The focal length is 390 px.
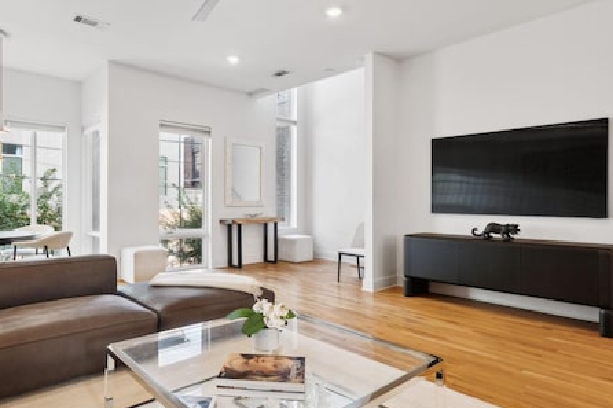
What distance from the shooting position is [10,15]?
3.39 m

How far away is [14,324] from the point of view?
1935 mm

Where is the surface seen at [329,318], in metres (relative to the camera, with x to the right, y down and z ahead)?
(0.18, 1.05, 3.66)

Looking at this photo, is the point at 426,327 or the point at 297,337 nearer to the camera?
the point at 297,337

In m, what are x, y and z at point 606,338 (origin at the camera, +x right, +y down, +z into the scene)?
(2.32, 1.06, 3.42)

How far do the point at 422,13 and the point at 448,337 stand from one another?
291 cm

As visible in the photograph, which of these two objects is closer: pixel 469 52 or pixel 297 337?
pixel 297 337

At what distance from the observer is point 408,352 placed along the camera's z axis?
1.89 m

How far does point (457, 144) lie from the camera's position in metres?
4.67

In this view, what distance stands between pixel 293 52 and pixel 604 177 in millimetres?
3291

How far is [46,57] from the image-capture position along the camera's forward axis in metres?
4.46

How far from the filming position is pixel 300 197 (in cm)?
765

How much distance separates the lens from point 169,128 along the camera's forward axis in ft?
17.9

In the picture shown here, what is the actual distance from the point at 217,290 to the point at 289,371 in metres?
1.31

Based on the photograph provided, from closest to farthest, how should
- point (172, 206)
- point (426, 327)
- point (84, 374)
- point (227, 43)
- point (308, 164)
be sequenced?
point (84, 374) → point (426, 327) → point (227, 43) → point (172, 206) → point (308, 164)

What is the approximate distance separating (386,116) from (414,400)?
140 inches

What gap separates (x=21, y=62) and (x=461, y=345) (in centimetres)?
577

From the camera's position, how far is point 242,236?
6437 mm

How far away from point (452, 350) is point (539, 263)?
1.32 metres

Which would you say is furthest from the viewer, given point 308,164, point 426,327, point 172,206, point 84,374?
point 308,164

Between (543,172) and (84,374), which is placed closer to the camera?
(84,374)

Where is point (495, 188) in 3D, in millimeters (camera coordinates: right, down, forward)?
(1932, -158, 4402)

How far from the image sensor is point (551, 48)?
13.4 ft
